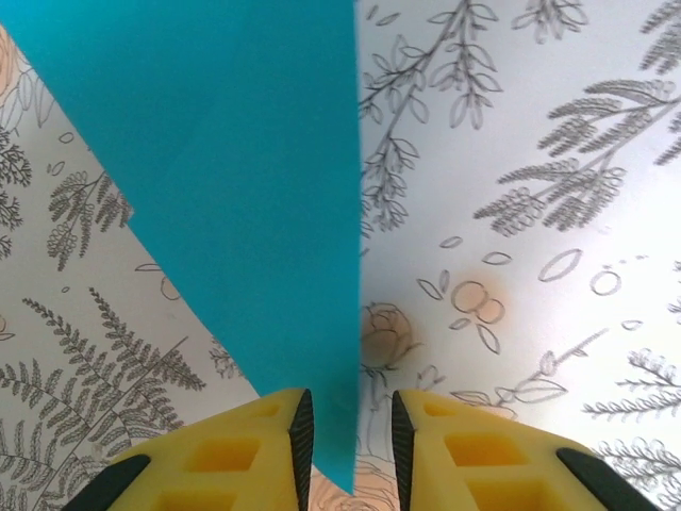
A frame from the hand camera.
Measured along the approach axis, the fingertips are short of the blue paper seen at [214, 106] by 4 centimeters.
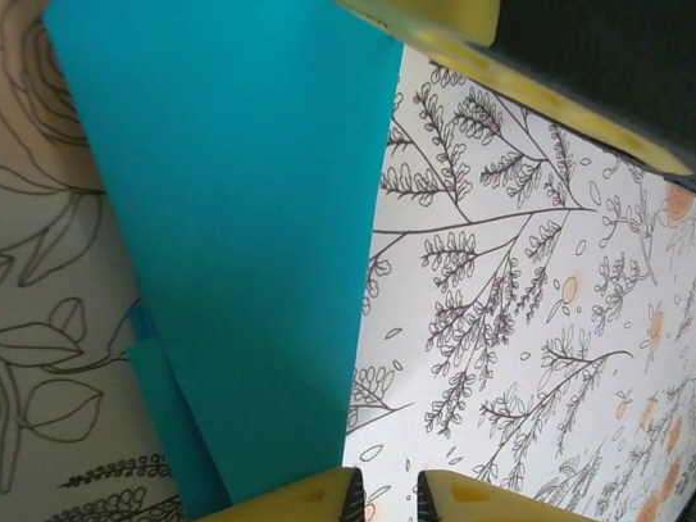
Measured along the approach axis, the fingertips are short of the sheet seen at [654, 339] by 13 centimeters.
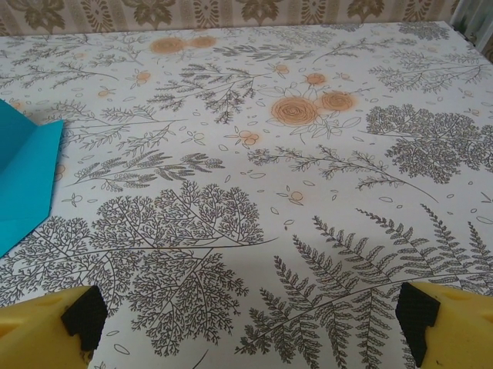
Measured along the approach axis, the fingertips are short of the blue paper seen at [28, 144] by 16 centimeters.
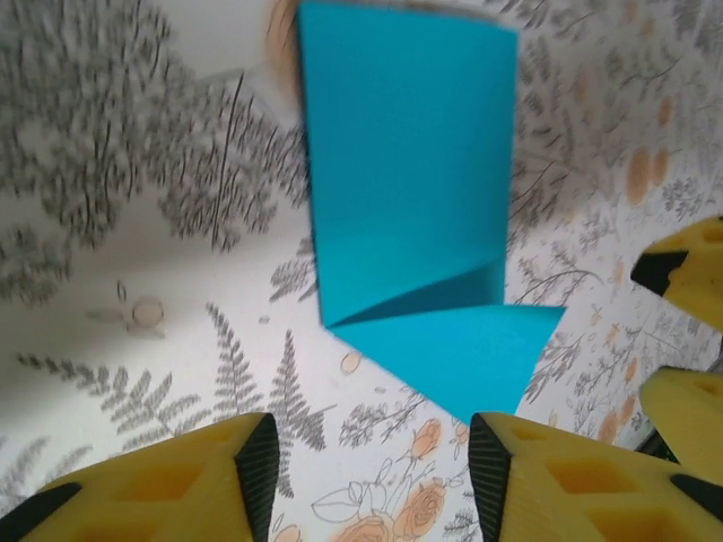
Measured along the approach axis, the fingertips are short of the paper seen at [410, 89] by 10 centimeters.
